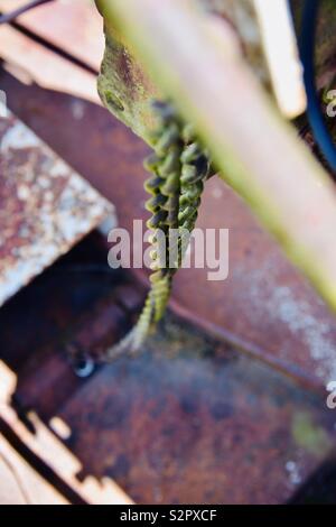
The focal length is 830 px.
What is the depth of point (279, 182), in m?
0.483
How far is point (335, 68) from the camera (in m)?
0.693
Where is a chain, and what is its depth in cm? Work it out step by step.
Location: (168, 214)
Opposite edges: (134, 351), (173, 107)
Apparent size = sqrt((173 - 134)^2 + (351 - 107)^2) = 247 px
True size ≈ 18.0 cm
Depth = focal length * true size / apparent size = 830 * 18.0 / 247 = 60.5 cm
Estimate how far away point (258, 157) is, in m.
0.481
